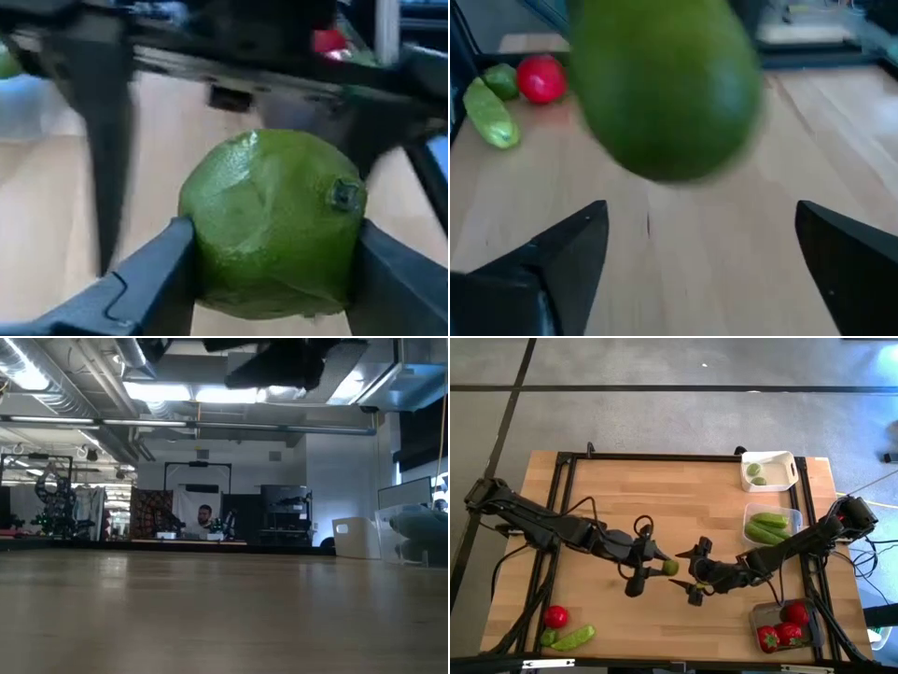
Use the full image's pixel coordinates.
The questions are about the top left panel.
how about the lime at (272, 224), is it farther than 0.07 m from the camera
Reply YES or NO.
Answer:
YES
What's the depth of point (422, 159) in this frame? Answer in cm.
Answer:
It's about 45.8 cm away.
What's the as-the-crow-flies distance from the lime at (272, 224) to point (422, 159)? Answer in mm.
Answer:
Straight line: 418 mm.
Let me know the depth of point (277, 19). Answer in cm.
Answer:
Estimated at 15.8 cm.
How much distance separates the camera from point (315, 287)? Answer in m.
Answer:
The depth is 0.093 m.
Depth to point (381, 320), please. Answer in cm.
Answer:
Estimated at 8.0 cm.
